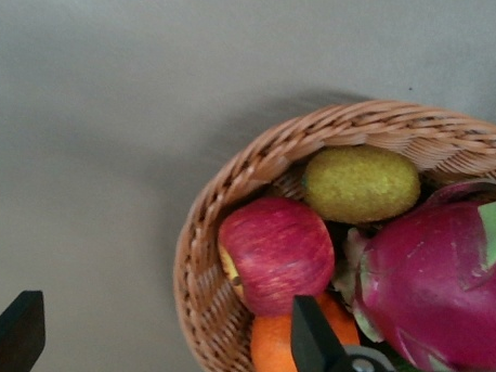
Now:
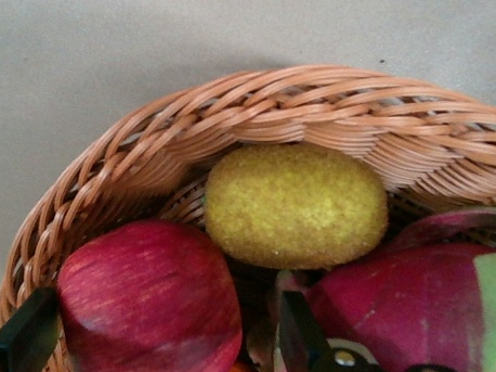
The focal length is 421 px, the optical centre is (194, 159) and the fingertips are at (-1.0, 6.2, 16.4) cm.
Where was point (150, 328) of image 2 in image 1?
[287, 253]
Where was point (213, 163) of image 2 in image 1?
[307, 159]
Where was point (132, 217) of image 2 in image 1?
[252, 197]
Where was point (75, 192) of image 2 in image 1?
[230, 181]
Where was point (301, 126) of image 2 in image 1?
[364, 135]
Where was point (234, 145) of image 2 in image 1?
[322, 148]
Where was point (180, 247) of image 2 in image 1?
[295, 210]
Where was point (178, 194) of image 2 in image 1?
[276, 182]
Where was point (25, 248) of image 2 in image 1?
[197, 216]
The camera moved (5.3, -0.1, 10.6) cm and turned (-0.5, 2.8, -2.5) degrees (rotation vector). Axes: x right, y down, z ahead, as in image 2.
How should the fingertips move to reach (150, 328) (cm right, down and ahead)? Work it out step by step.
Match in image 1: (287, 253)
Lens distortion: small
Corrected for the turn = (287, 253) rotated by (0.5, -2.8, 2.5) degrees = (261, 252)
Shift in x = 261 − 150 = 111 px
Pixels from centre = 261 − 194 = 67 px
Depth = (focal length × move right − pixels from centre × move ahead) / shift = (421 × 5.3 − 67 × 10.6) / 111 = (2231.3 − 710.2) / 111 = 1521.1 / 111 = 13.7 cm
Right of the camera = (x − centre x) × depth / focal length = (150 − 194) × 13.7 / 421 = -1.4 cm
Down from the camera = (y − centre y) × depth / focal length = (328 − 159) × 13.7 / 421 = 5.5 cm
Offset = (right, down, depth) − fingertips = (-1.4, 5.5, 13.7) − (-1.0, 6.2, 16.4) = (-0.4, -0.7, -2.7) cm
Is that point where the fingertips would close? maybe
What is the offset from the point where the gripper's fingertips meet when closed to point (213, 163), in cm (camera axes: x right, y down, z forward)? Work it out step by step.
Match in image 1: (307, 159)
Lens distortion: small
Corrected for the turn = (307, 159) rotated by (0.5, -2.8, 2.5) degrees = (285, 160)
Shift in x = 285 − 213 = 72 px
Pixels from centre = 285 − 194 = 91 px
Depth = (focal length × move right − pixels from centre × move ahead) / shift = (421 × 5.3 − 91 × 10.6) / 72 = (2231.3 − 964.6) / 72 = 1266.7 / 72 = 17.6 cm
Right of the camera = (x − centre x) × depth / focal length = (213 − 194) × 17.6 / 421 = 0.8 cm
Down from the camera = (y − centre y) × depth / focal length = (163 − 159) × 17.6 / 421 = 0.2 cm
Offset = (right, down, depth) − fingertips = (0.8, 0.2, 17.6) − (-1.0, 6.2, 16.4) = (1.8, -6.0, 1.2) cm
Is that point where the fingertips would close? no
